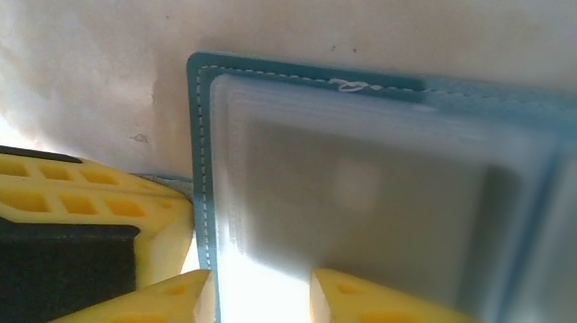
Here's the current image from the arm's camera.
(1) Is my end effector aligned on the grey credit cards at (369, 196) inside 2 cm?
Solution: No
